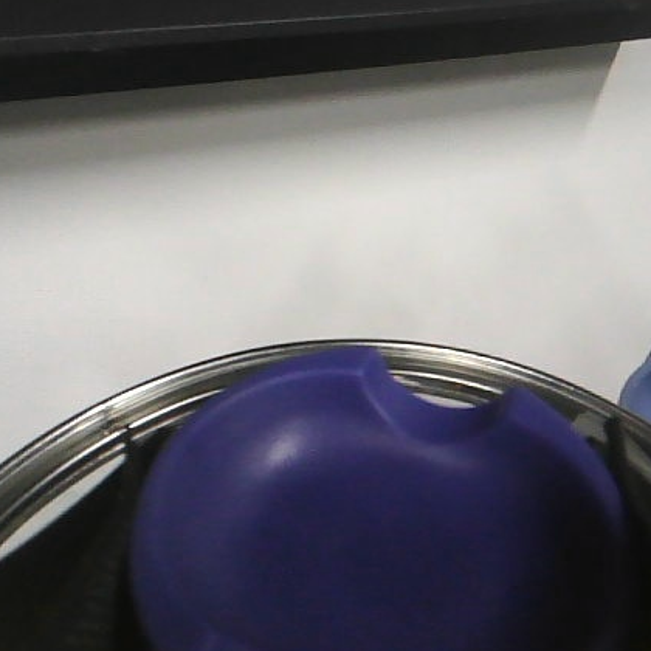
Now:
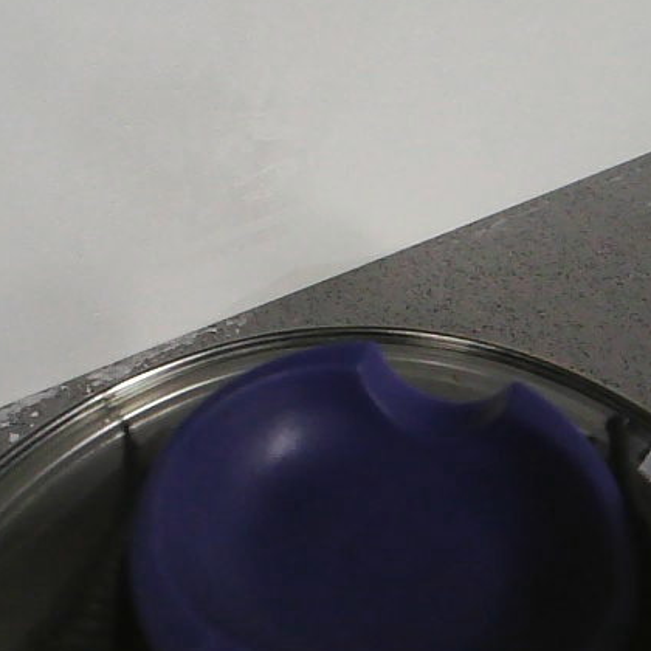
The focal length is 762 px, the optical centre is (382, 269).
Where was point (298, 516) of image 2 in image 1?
moved
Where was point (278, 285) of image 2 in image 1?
hidden
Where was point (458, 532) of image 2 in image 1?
moved
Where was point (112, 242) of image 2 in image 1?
hidden
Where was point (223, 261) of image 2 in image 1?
hidden
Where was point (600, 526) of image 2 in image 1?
on the gripper
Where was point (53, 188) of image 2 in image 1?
hidden
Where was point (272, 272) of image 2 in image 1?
hidden
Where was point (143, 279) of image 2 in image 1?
hidden
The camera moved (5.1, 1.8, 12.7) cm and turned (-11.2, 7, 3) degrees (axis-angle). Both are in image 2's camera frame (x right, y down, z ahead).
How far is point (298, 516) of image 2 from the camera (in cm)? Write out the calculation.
Same point in image 1: it moved, so can't triangulate
Depth by eye ≈ 10.5 cm
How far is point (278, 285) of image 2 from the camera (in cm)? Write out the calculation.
Same point in image 1: hidden, so can't triangulate
Depth by eye ≈ 44.2 cm
